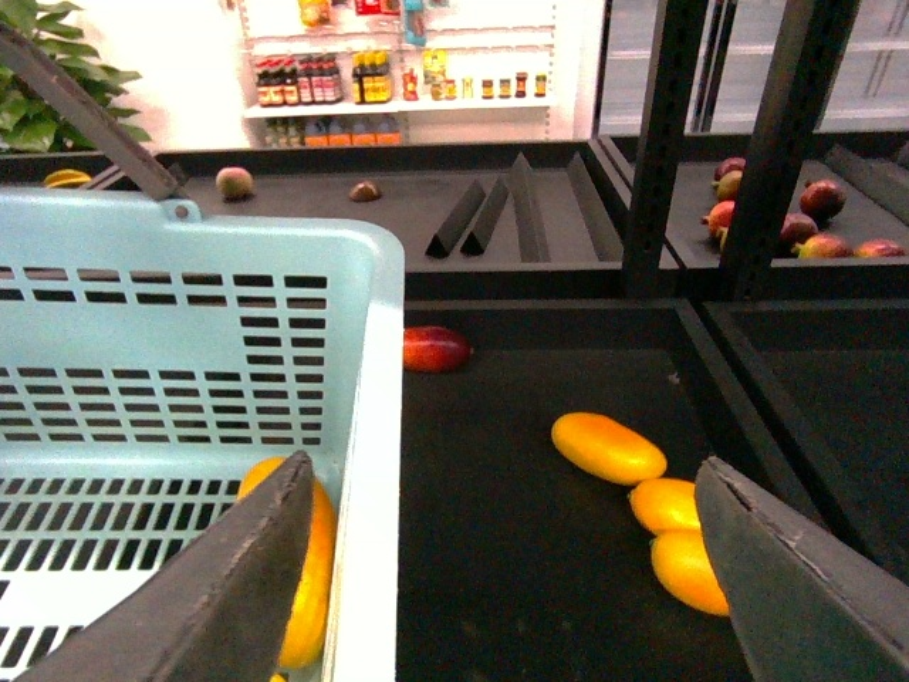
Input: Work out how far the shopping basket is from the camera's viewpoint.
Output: 359 millimetres
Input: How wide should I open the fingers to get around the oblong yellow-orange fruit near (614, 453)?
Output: 63 millimetres
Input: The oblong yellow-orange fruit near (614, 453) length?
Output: 123 millimetres
